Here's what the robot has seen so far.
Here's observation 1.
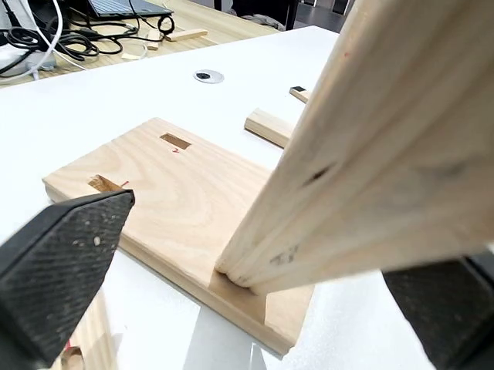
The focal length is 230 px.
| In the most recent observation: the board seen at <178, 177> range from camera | 21 cm |
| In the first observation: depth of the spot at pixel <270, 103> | 41 cm |
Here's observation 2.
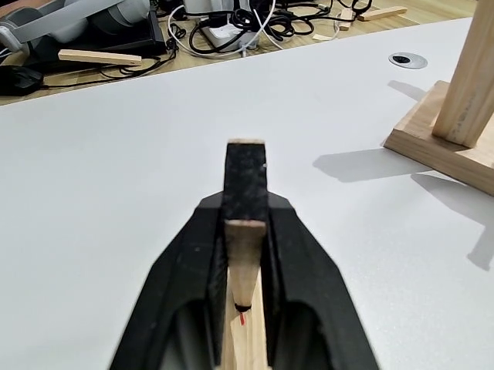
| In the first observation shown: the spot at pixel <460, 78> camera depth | 4 cm |
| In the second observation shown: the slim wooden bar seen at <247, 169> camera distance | 7 cm |
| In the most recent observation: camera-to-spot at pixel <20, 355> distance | 15 cm |
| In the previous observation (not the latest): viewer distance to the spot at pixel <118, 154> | 20 cm |
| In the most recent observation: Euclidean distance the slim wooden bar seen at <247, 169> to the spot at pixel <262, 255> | 3 cm |
